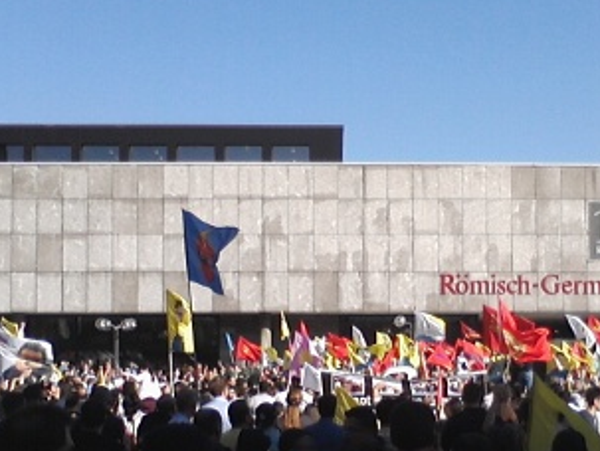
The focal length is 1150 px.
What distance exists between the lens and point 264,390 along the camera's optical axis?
17918 mm

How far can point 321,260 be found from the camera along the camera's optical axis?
163 feet

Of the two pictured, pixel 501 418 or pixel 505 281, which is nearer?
pixel 501 418

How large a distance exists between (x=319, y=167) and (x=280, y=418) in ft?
126

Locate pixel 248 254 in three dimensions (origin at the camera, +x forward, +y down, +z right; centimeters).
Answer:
(4947, 124, -220)

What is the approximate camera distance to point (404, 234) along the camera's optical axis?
49.6 metres

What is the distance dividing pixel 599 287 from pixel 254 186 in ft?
50.9

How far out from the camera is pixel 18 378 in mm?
20826

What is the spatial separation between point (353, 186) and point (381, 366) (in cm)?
1872

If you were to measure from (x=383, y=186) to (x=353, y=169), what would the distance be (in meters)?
1.50

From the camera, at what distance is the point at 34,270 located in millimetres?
49754

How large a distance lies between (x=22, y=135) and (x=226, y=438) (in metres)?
46.4

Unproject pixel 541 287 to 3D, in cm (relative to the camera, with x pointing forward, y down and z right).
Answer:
(4883, 267, 1041)

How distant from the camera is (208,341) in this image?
50.9 meters

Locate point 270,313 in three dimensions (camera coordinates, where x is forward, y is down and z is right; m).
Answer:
(50.07, 3.85, -1.29)

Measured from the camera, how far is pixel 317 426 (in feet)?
28.9

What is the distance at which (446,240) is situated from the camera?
49.3 meters

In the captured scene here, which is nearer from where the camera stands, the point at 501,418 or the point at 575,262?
the point at 501,418

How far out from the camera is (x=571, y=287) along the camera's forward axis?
48817 millimetres

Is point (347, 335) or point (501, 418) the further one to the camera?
point (347, 335)

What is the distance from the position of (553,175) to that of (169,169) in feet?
54.5
